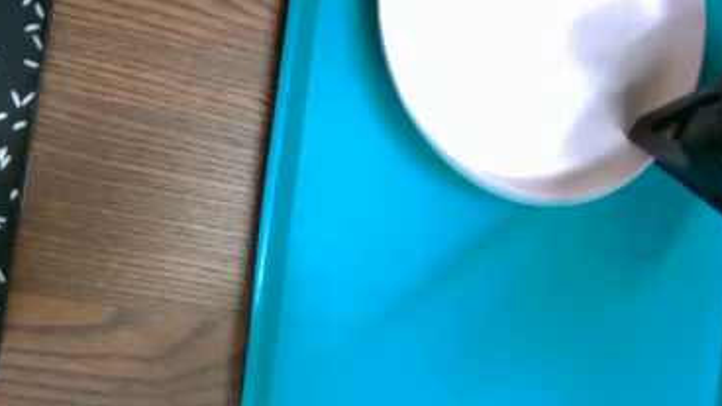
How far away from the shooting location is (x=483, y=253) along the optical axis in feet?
1.10

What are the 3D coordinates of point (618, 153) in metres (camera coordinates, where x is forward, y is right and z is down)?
(0.355, 0.142, -0.026)

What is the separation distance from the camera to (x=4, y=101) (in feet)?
0.89

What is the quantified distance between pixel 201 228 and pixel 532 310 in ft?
0.59

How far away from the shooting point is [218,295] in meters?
0.29

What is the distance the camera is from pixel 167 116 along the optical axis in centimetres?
29.1

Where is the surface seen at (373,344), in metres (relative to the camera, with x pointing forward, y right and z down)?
(0.315, 0.006, 0.071)

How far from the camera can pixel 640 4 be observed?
36.3 centimetres

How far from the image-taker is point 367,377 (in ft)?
1.03

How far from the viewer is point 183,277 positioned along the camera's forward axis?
0.29 metres

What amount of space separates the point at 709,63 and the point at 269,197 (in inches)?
10.73

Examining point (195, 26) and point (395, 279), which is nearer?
point (195, 26)

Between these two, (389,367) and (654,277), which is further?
(654,277)

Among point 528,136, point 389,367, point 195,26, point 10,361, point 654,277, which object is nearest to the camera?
point 10,361

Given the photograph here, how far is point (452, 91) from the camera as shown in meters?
0.33

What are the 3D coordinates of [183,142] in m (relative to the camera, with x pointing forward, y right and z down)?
(0.293, -0.081, -0.027)

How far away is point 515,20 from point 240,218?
0.17m

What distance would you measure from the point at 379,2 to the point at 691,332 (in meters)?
0.26

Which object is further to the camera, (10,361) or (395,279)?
(395,279)

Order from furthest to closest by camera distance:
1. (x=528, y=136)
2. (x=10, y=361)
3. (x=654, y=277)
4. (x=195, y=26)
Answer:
(x=654, y=277)
(x=528, y=136)
(x=195, y=26)
(x=10, y=361)

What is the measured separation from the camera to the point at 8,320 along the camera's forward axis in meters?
0.27

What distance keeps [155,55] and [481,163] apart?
164mm

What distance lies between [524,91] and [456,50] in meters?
0.04
